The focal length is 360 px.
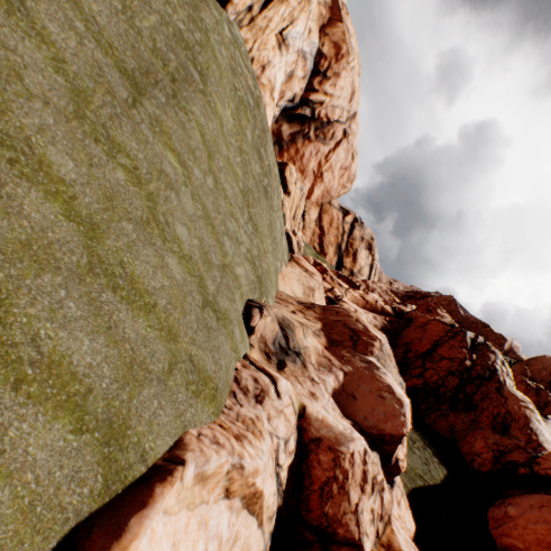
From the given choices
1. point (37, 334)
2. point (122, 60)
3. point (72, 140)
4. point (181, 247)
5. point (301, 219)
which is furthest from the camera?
point (301, 219)

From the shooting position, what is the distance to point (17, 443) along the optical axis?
520 centimetres

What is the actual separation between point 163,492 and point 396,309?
4307cm

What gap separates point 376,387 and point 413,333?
2523 cm

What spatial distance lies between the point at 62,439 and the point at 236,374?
6903 millimetres

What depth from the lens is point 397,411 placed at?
1587 centimetres

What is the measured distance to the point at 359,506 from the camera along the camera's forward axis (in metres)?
12.7

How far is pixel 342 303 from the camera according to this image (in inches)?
1396

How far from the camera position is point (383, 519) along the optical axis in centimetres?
1447

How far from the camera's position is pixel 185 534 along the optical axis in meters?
6.75

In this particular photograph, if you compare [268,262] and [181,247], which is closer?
[181,247]

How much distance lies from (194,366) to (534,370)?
7272 centimetres

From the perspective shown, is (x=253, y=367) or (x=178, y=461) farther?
(x=253, y=367)

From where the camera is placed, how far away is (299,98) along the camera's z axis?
46.1 m

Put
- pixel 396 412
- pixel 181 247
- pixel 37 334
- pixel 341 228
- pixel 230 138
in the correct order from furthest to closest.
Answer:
pixel 341 228
pixel 230 138
pixel 396 412
pixel 181 247
pixel 37 334

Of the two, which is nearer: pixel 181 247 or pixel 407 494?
pixel 181 247

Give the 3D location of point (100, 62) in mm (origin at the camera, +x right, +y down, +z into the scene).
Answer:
(-5323, -6442, 11843)

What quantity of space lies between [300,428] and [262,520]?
3719mm

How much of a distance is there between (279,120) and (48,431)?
50.2 metres

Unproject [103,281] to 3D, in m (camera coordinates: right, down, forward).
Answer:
(-3.81, 0.16, 8.15)

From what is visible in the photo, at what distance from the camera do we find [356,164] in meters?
62.4

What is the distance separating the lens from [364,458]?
43.5ft

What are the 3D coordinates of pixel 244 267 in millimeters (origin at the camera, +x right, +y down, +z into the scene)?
(-1439, -300, 16931)
